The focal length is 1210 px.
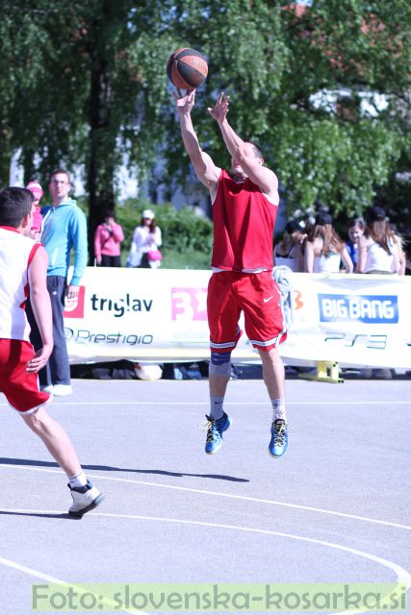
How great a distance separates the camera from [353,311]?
611 inches

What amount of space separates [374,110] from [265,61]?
213 inches

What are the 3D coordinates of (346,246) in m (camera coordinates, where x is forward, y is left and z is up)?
(17.12, -1.99, 0.87)

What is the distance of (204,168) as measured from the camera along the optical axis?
8.27 m

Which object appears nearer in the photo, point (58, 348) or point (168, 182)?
point (58, 348)

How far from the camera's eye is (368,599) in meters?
5.13

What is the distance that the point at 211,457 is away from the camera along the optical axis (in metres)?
8.87

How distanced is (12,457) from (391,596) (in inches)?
156

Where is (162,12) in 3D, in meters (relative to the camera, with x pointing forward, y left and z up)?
(25.08, 0.90, 6.15)

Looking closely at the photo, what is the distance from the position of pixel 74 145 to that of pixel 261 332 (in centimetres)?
1941

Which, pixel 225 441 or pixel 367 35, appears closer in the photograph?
pixel 225 441

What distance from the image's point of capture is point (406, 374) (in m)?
16.7

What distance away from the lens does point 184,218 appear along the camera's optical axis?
1881 inches

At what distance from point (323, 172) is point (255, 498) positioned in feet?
66.7

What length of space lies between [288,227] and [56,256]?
527 centimetres

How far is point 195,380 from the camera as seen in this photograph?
14898 mm

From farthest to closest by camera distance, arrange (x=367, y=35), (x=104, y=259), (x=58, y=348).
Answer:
(x=367, y=35) → (x=104, y=259) → (x=58, y=348)

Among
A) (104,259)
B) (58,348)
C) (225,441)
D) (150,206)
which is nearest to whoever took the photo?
(225,441)

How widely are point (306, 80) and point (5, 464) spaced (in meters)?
20.5

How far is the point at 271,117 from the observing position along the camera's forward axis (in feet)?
89.8

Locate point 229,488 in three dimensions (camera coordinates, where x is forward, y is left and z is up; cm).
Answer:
(765, -15, -115)

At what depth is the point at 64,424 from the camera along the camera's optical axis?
403 inches
